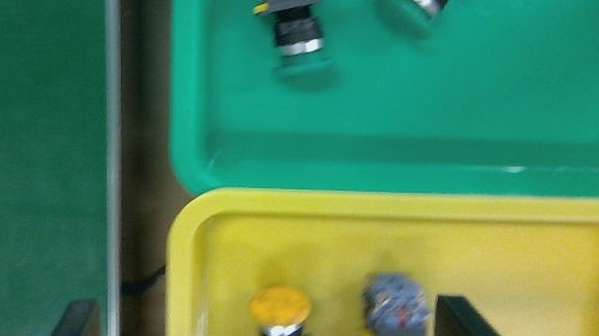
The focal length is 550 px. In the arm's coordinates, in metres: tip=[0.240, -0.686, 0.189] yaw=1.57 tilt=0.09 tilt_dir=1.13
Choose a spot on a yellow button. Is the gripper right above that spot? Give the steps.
Yellow button: at (281, 307)
Where the gripper would land: (222, 171)
Error right in the picture: about 0.035 m
Error up in the picture: about -0.089 m
Picture right, in the arm's axes = (cos(yaw), sin(yaw)) = (cos(1.57), sin(1.57)) = (0.001, 1.000)
Picture up, in the arm's axes = (-sin(yaw), cos(yaw)) = (-1.000, 0.001)
Move = error right * picture right + error up * picture up = 0.035 * (0.001, 1.000) + (-0.089) * (-1.000, 0.001) = (0.089, 0.035) m
Goal = tip + move = (0.240, -0.686) + (0.089, 0.035) = (0.329, -0.651) m
Distance to move = sqrt(0.089^2 + 0.035^2) = 0.096 m
Lined up (within 0.02 m)? 0.096 >= 0.02, so no
